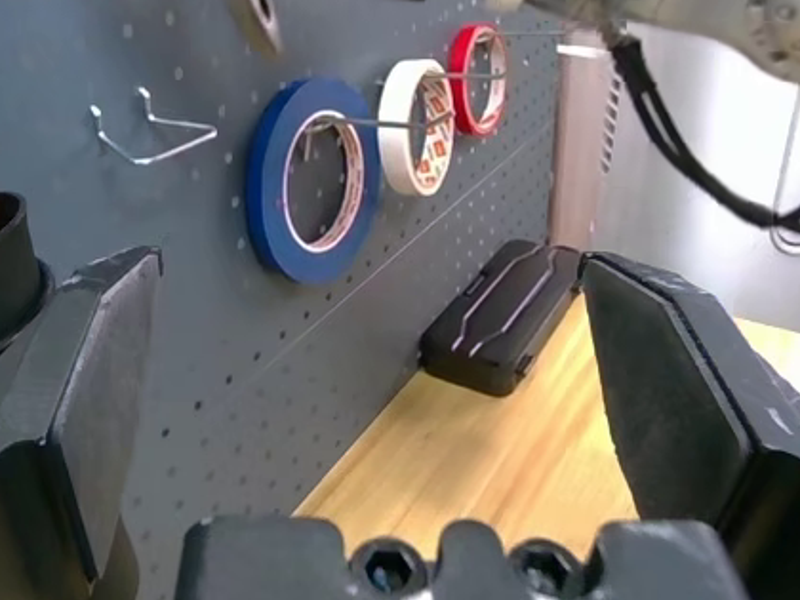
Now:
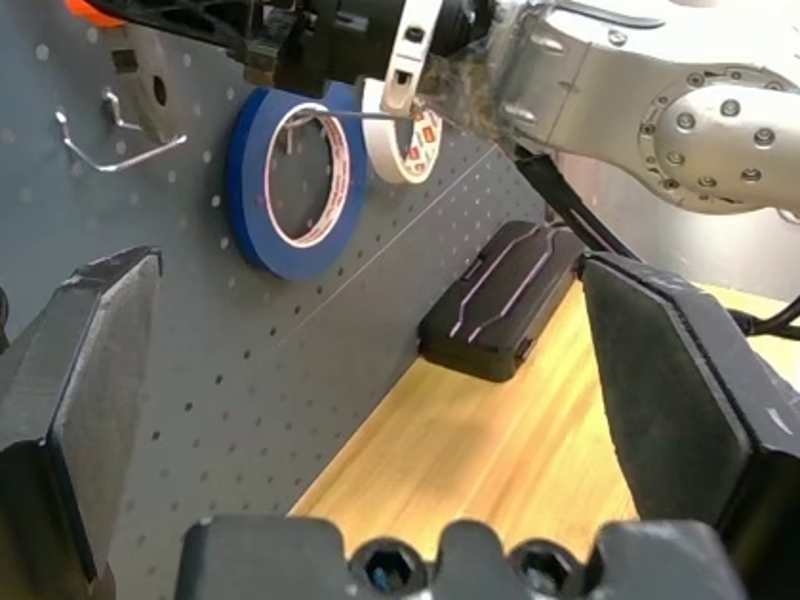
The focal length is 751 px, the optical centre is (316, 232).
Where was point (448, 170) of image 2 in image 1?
[456, 185]
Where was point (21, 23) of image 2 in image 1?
[63, 16]
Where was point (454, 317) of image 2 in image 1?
[455, 331]
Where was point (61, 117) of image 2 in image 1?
[96, 110]
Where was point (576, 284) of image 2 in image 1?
[575, 302]
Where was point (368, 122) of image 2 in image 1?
[384, 131]
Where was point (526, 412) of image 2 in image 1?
[526, 426]
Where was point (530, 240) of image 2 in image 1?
[531, 259]
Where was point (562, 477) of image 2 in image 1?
[561, 491]
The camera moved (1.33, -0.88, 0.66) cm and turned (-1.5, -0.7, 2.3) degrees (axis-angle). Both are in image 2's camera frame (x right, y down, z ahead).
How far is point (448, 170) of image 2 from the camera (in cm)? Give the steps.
Match in image 1: (456, 185)
Lens distortion: small
With the camera's turn undone = (456, 185) rotated by (1.5, 0.7, -2.3) degrees = (463, 159)
Shift in x = 463 - 448 = 15 px
Pixels from centre = 463 - 316 = 147 px
Depth = (focal length * move right - pixels from centre * move ahead) / shift = (751 * 1.33 - 147 * 0.66) / 15 = (998.83 - 97.02) / 15 = 901.81 / 15 = 60.1 cm
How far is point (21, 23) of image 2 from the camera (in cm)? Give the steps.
Match in image 1: (63, 16)
Lens distortion: small
With the camera's turn undone = (63, 16) rotated by (1.5, 0.7, -2.3) degrees = (62, 6)
Shift in x = 62 - 21 = 41 px
Pixels from centre = 62 - 316 = -254 px
Depth = (focal length * move right - pixels from centre * move ahead) / shift = (751 * 1.33 - (-254) * 0.66) / 41 = (998.83 - (-167.64)) / 41 = 1166.47 / 41 = 28.5 cm
